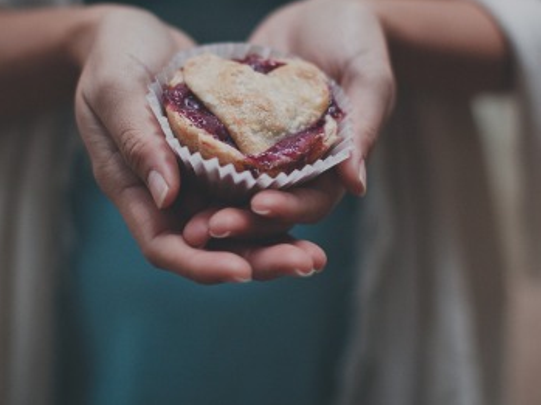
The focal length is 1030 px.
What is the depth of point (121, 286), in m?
0.42
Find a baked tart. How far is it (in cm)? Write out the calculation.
Position in the image: (253, 110)
Opposite edges: (161, 98), (338, 124)
Span in pixels = √((338 − 161)² + (124 − 98)²) = 179 px
Physical span ≈ 6.5 cm
Depth = focal length × physical span / span in pixels = 1030 × 6.5 / 179 = 37.4 cm
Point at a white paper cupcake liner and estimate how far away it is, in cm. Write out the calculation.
Position in the image: (228, 173)
Opposite edges: (148, 92), (332, 166)
Span in pixels = √((332 − 148)² + (166 − 92)²) = 198 px
Physical span ≈ 6.9 cm
Depth = focal length × physical span / span in pixels = 1030 × 6.9 / 198 = 35.9 cm
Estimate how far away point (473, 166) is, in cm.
44.9
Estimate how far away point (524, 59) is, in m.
0.42
